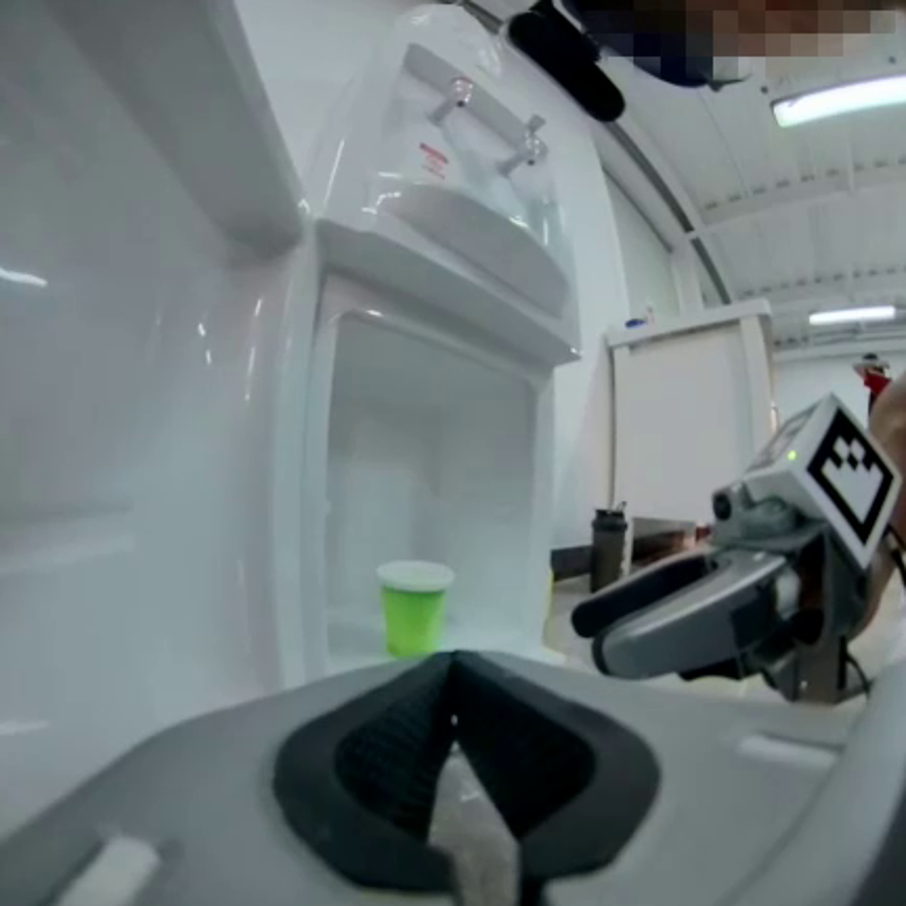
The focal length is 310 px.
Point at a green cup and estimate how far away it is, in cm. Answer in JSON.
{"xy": [416, 609], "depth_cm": 25.8}
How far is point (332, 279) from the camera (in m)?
0.184
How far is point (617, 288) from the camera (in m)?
0.982
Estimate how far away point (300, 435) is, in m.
0.171
